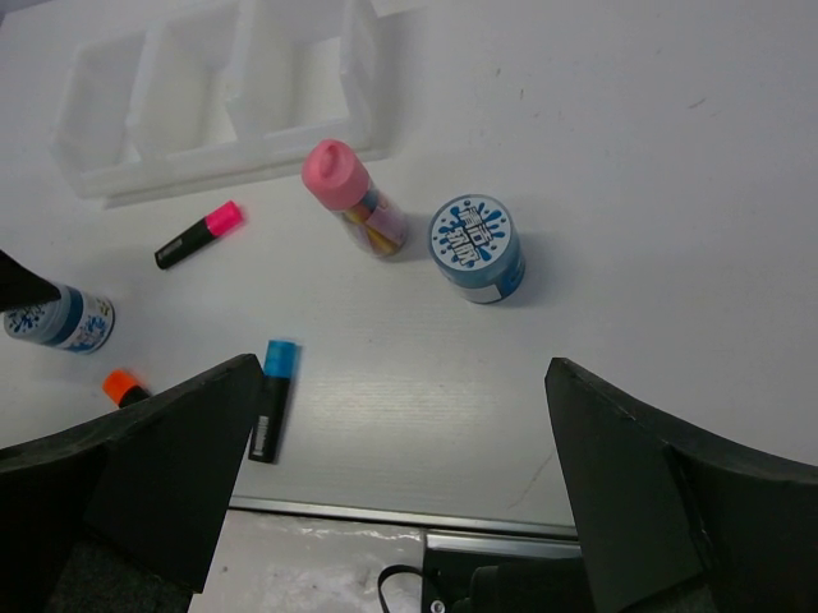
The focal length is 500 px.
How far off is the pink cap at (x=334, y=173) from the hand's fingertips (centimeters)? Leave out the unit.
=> 22.7
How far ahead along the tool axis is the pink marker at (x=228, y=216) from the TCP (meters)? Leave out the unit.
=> 0.312
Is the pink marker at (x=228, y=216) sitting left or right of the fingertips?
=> left
